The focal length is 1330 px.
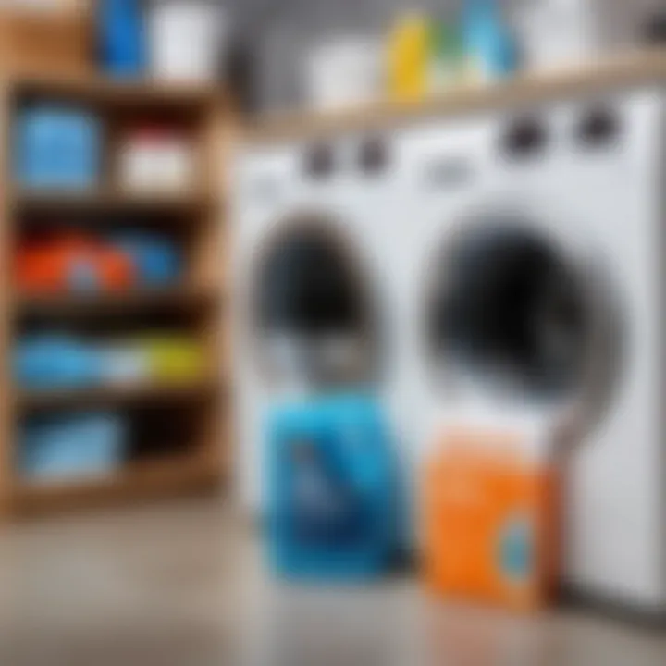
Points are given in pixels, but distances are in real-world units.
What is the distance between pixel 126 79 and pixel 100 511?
887 mm

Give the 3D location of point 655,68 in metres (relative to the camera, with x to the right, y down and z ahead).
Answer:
(0.43, -0.35, 1.77)

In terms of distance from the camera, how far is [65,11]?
2725 millimetres

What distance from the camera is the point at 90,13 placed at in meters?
2.78

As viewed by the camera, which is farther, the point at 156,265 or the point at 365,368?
the point at 156,265

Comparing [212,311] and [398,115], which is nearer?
[398,115]

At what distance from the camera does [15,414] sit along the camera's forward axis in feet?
8.43

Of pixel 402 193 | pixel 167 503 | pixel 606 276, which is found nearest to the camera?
pixel 606 276

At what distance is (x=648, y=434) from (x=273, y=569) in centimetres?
67

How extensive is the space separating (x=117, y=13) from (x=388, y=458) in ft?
4.02

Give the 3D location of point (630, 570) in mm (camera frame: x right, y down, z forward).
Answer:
(398, 318, 1776)

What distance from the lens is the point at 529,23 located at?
214 centimetres

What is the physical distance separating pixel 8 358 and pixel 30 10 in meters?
0.71

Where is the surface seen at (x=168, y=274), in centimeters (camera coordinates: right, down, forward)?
(-35, -13, 283)

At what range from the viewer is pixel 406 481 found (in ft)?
7.06

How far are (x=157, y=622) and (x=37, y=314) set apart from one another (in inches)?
42.9

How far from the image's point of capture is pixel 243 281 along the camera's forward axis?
247 centimetres

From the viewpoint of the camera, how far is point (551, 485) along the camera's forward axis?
1860 mm

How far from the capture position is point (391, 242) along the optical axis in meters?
2.17

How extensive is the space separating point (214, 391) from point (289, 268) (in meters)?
0.53

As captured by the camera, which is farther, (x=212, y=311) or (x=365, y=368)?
(x=212, y=311)

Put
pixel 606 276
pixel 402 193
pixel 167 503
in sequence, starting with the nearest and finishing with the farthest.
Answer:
pixel 606 276, pixel 402 193, pixel 167 503

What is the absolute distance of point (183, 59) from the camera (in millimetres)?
2816
